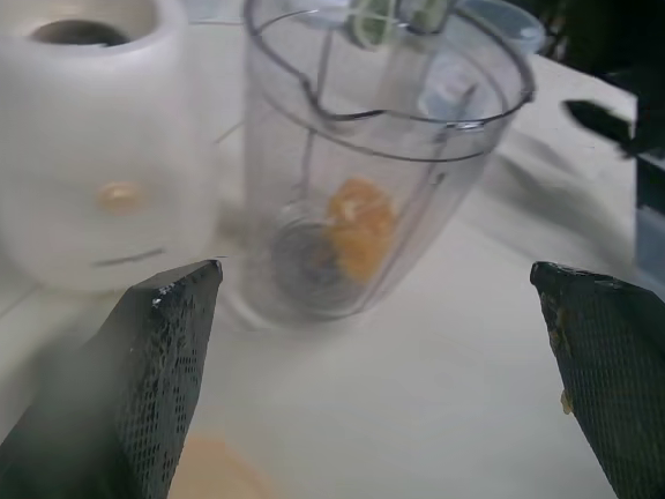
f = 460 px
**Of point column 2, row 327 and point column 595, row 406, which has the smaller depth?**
point column 595, row 406

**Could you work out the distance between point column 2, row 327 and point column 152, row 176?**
about 130 millimetres

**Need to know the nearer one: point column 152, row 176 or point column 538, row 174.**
point column 152, row 176

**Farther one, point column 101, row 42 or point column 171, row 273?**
point column 101, row 42

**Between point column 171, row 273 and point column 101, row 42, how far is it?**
about 209 millimetres

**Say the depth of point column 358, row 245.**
about 232 millimetres

